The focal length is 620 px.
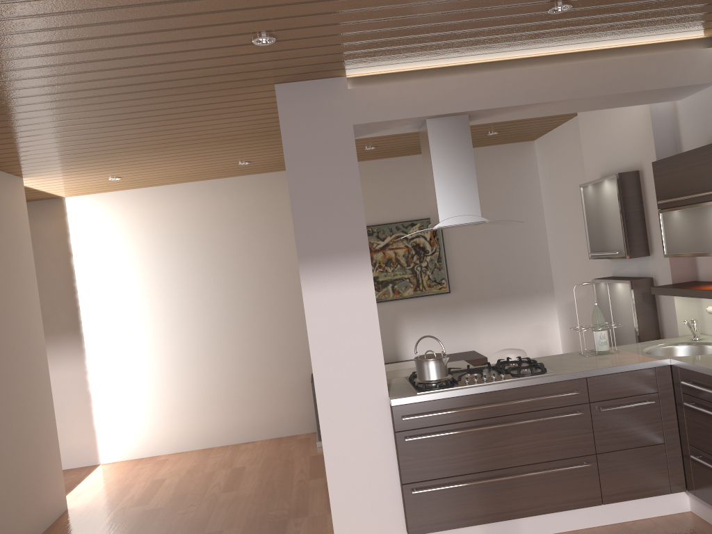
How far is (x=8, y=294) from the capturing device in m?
4.50

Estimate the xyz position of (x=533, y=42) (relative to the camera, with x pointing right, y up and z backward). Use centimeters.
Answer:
(94, 119, -326)

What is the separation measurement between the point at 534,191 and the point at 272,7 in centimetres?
465

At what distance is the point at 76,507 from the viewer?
16.4 feet

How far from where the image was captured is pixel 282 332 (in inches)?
249

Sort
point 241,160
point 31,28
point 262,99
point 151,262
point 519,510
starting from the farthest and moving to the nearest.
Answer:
point 151,262 > point 241,160 > point 262,99 > point 519,510 > point 31,28

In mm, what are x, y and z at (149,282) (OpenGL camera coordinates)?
(-2089, -158, -6227)

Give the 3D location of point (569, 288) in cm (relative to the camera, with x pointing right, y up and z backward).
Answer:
(211, -22, -611)

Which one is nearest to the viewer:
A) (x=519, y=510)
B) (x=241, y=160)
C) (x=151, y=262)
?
(x=519, y=510)

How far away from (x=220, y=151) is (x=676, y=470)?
152 inches

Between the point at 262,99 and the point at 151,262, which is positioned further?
the point at 151,262

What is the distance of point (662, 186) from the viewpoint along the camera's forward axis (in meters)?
3.73

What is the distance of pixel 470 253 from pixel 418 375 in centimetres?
315

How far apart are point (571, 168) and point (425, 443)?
11.1 ft

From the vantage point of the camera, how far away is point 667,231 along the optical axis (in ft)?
12.3

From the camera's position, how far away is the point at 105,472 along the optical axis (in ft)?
19.3

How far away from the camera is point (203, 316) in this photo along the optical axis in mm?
6264

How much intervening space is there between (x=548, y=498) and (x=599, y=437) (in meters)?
0.44

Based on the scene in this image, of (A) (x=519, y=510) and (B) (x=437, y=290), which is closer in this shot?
(A) (x=519, y=510)

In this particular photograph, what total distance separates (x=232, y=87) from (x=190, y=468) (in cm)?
373

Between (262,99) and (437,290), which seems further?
(437,290)

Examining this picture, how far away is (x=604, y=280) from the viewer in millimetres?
4648

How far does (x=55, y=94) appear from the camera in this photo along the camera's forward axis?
309 cm
